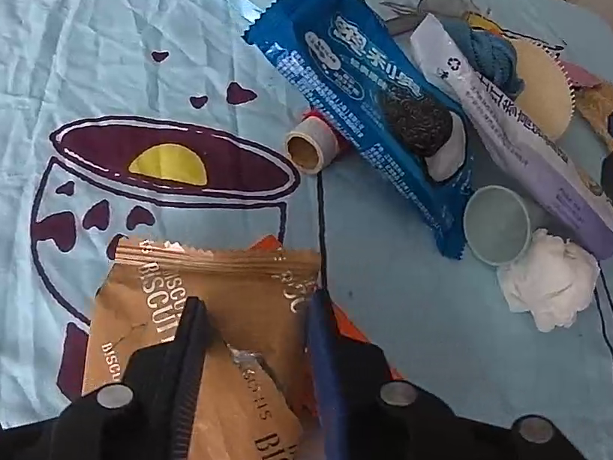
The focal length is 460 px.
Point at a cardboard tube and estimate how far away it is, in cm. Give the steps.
Position in the image: (312, 146)
Opposite edges: (294, 128), (330, 163)
Span in pixels = √((330 - 294)² + (163 - 128)²) = 50 px
Real span ≈ 2.0 cm
Distance = focal length · real span / span in pixels = 460 · 2.0 / 50 = 18.4 cm
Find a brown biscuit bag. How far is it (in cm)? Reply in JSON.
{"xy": [245, 437], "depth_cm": 10.4}
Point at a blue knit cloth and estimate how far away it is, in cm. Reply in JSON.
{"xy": [491, 55], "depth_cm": 18.1}
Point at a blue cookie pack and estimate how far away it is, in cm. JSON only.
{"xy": [320, 34], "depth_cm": 16.8}
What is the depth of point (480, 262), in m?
0.187
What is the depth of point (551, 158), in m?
0.170
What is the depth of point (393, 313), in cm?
16.9
